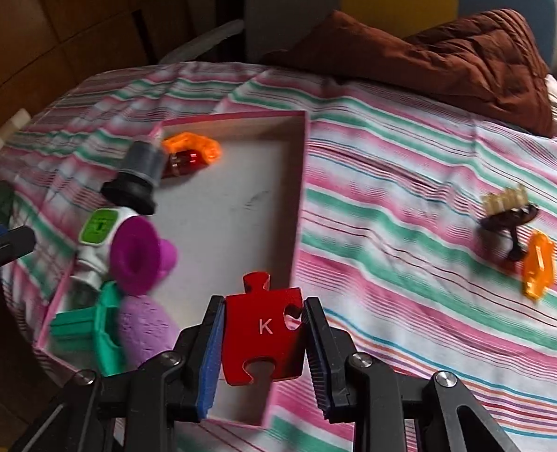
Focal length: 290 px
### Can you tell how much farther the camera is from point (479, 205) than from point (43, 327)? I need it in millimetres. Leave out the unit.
84

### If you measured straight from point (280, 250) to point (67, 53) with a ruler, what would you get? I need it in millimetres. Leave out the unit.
1125

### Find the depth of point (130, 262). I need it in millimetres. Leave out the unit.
189

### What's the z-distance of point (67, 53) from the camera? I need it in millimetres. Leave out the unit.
704

